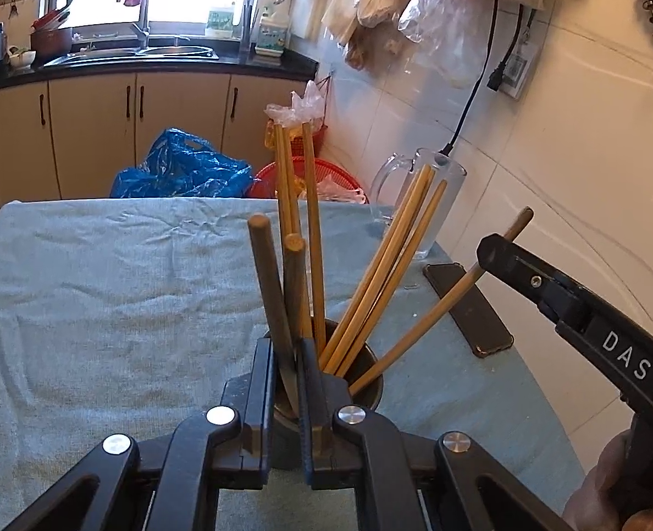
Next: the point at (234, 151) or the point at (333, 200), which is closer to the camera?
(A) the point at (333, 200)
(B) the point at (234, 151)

(A)

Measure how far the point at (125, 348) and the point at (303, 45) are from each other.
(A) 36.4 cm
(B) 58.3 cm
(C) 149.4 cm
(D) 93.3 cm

(C)

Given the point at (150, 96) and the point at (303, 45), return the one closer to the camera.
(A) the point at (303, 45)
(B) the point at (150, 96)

(B)

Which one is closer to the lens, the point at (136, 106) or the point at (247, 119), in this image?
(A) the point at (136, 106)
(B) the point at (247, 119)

(A)

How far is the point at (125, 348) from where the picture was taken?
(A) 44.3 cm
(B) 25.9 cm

(B)

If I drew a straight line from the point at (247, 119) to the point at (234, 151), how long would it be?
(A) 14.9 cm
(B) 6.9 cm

(A)

